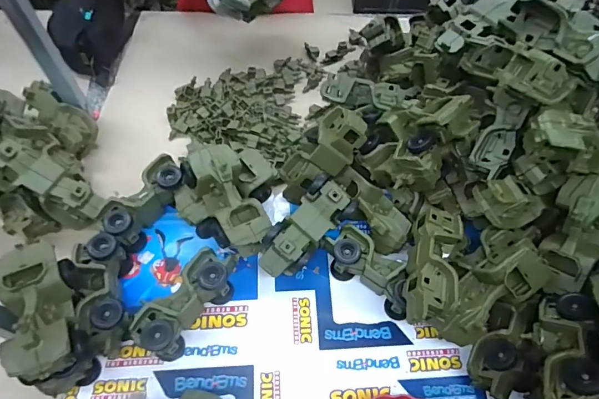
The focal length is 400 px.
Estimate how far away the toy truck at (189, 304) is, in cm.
62.5
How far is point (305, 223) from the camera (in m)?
0.625
